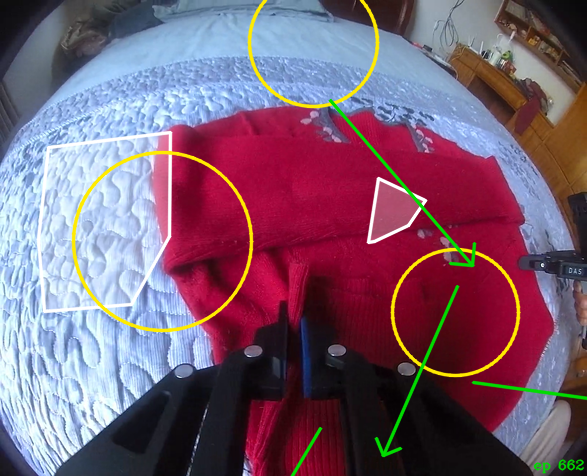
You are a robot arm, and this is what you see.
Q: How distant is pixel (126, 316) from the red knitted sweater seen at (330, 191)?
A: Approx. 17.5 centimeters
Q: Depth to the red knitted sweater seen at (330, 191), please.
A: Approx. 17.2 centimeters
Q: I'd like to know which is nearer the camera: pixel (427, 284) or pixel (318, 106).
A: Pixel (427, 284)
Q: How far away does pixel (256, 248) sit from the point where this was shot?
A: Approx. 14.4 centimeters
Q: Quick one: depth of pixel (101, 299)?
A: Approx. 11.1 centimeters
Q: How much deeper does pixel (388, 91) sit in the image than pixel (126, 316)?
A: Approx. 23.6 centimeters
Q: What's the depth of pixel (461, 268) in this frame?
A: Approx. 16.7 centimeters
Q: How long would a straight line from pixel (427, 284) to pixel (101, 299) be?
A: Approx. 24.4 centimeters
